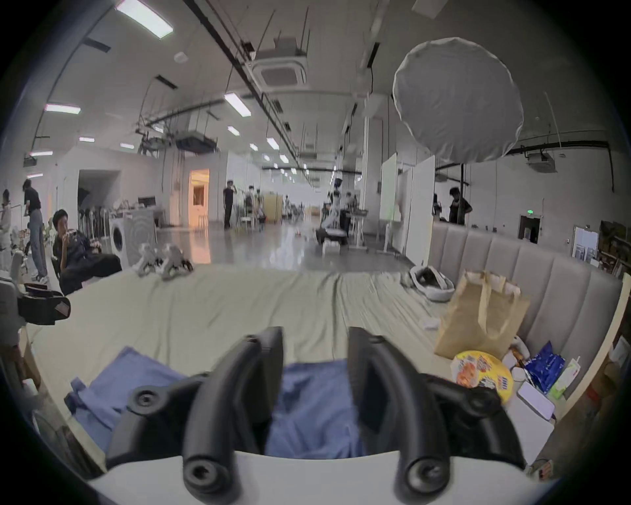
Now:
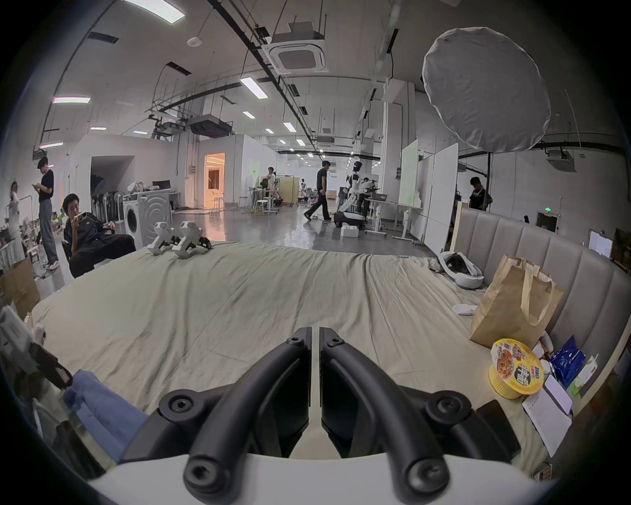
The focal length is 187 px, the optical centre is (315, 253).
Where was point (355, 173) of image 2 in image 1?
[336, 189]
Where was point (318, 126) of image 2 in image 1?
[301, 142]
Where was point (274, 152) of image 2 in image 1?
[258, 168]
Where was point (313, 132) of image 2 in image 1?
[296, 148]
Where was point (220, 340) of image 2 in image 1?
[197, 356]
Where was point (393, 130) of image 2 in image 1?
[374, 145]
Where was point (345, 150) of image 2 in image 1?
[328, 165]
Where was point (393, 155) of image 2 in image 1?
[373, 169]
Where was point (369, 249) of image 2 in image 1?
[350, 264]
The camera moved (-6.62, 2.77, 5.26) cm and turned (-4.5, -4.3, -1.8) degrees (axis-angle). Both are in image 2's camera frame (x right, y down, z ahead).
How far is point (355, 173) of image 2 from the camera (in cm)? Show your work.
Same point in image 1: (336, 189)
Lens distortion: small
With the camera's turn undone = (336, 189) rotated by (4.5, 4.3, 1.8) degrees = (354, 172)
Disparity in x = 354 - 355 = -1 px, too small to triangulate
Depth ≈ 389.3 cm
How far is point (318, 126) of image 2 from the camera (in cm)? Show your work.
Same point in image 1: (301, 142)
Lens distortion: too large to triangulate
Depth ≈ 678.3 cm
